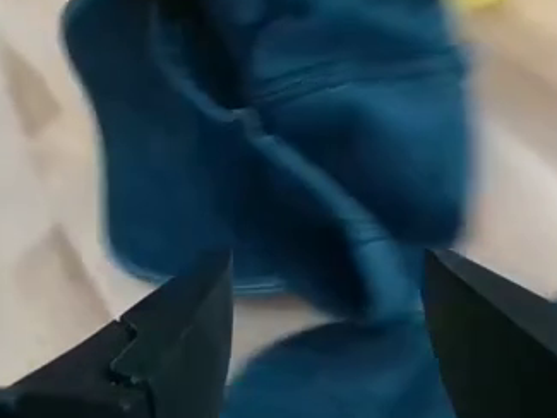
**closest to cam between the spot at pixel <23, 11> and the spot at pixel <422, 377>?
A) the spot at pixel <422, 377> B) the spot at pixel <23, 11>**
A

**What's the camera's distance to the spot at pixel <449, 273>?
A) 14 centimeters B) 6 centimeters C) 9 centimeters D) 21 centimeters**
C

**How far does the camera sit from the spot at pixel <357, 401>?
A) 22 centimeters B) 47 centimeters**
A

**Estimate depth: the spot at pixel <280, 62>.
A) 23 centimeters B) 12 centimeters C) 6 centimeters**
A

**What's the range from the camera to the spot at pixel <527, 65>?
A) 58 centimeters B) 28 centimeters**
B

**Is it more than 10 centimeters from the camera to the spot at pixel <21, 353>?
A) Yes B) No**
A

